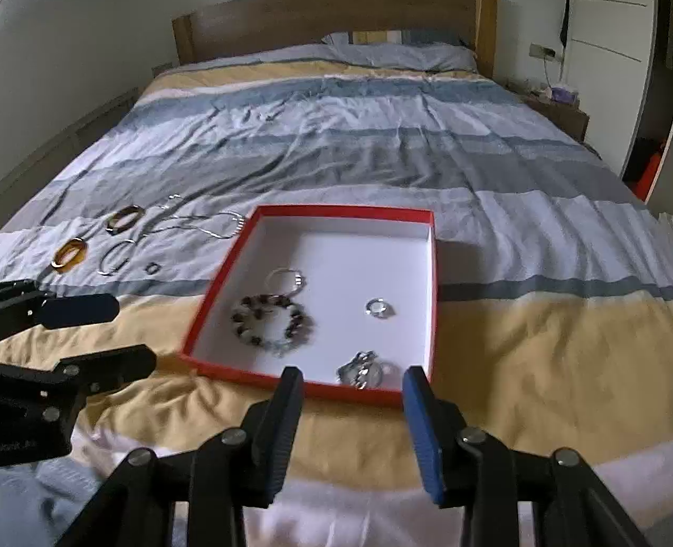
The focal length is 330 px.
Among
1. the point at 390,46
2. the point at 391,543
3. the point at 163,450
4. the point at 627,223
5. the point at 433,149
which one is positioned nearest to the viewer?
the point at 391,543

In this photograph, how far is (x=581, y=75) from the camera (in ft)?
3.774

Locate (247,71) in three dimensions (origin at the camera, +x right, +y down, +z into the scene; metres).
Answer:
(-0.419, -0.931, 1.243)

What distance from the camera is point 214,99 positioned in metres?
1.068

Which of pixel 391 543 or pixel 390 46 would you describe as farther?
pixel 390 46

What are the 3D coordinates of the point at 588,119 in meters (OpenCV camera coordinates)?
(1.320, -0.852, 1.189)

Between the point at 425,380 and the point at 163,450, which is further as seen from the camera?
the point at 163,450

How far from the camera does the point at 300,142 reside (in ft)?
1.990

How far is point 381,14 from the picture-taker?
4.259 feet

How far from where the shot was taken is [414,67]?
1221 millimetres

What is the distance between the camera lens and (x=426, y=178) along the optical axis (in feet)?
1.483

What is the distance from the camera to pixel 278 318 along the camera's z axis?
0.305 metres

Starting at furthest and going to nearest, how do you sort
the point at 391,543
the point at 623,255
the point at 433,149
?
the point at 433,149, the point at 623,255, the point at 391,543

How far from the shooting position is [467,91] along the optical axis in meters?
0.908

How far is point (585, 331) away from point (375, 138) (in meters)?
0.499

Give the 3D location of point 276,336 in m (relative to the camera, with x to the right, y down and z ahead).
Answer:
(-0.055, 0.057, 0.291)

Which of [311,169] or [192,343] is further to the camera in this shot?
[311,169]

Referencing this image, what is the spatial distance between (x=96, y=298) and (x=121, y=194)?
52.4cm

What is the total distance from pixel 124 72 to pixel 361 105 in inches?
76.46

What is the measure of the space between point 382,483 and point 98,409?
267 mm

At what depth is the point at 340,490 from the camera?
0.175 m

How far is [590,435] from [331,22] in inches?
75.37

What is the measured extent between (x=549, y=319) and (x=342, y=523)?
249 mm
